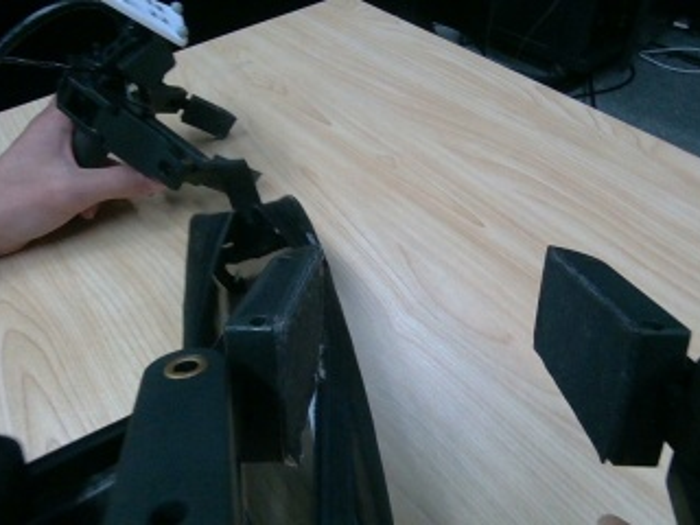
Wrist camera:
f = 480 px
[INFO] camera-to-point at 335,272 distance: 31.6cm
[INFO] depth to the point at 652,206: 33.4cm
[INFO] viewer distance to the case at 344,370: 19.2cm
[INFO] farther item, the point at 469,456 vs the point at 611,340: The point at 469,456
